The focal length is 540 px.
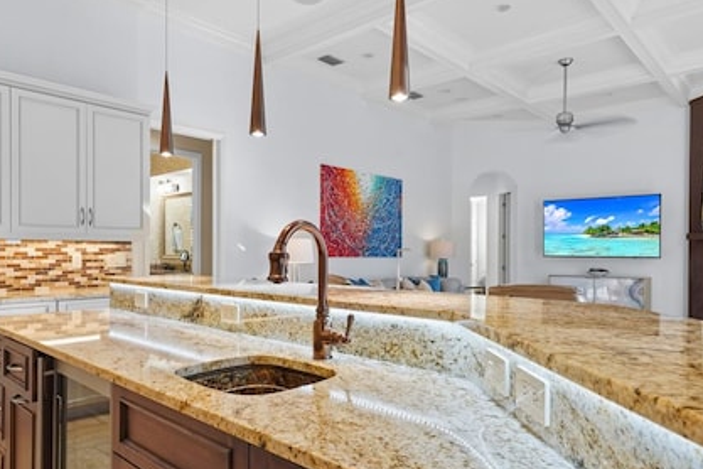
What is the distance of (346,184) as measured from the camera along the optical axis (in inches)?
250

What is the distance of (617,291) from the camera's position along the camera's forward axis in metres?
6.76

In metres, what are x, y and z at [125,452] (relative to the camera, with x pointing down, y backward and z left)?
(0.57, -1.35, 0.59)

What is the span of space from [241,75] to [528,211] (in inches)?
175

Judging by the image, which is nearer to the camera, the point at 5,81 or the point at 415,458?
the point at 415,458

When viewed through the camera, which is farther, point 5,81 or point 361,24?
point 361,24

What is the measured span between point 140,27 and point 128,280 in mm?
2689

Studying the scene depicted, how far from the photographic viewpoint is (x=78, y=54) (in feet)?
13.4

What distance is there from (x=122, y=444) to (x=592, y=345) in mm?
1176

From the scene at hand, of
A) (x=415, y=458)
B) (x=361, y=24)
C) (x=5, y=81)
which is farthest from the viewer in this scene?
(x=361, y=24)

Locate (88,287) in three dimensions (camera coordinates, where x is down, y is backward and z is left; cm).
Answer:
(42, -411, 208)

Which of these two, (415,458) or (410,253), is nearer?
(415,458)

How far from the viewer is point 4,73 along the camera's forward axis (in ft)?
11.1

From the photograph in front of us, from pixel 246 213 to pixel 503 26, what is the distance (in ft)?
9.59

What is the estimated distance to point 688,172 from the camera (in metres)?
6.50

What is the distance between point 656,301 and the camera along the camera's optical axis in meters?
6.67

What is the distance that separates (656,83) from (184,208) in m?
5.51

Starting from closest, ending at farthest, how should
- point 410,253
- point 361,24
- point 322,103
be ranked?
point 361,24, point 322,103, point 410,253

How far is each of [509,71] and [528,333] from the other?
5692 millimetres

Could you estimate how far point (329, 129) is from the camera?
622 centimetres

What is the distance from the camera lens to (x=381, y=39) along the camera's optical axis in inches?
203

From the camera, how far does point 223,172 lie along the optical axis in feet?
16.6

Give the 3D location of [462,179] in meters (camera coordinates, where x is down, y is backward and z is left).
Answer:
(-0.80, -8.12, -1.64)
